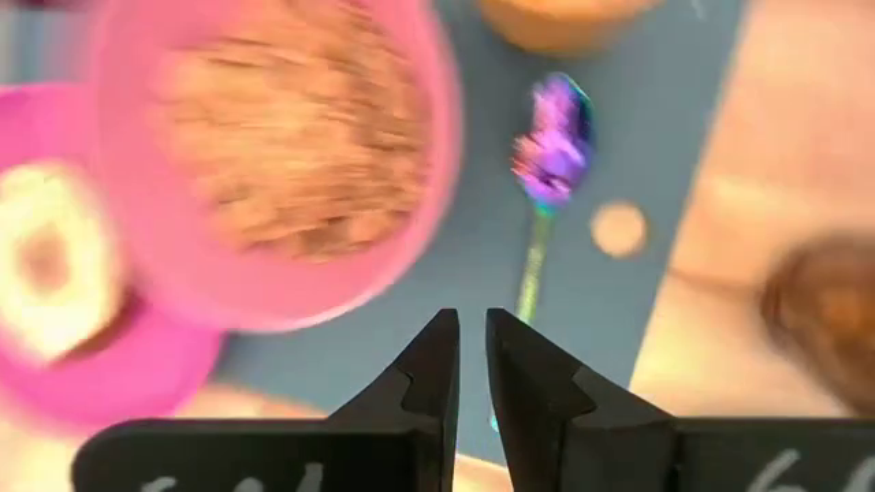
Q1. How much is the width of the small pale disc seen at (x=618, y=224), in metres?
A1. 0.024 metres.

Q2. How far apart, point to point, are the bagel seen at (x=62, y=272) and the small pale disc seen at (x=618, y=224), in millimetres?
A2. 267 millimetres.

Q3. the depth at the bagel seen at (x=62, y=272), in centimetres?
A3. 21.6 centimetres.

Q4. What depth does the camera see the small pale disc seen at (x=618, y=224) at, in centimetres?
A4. 19.8 centimetres.

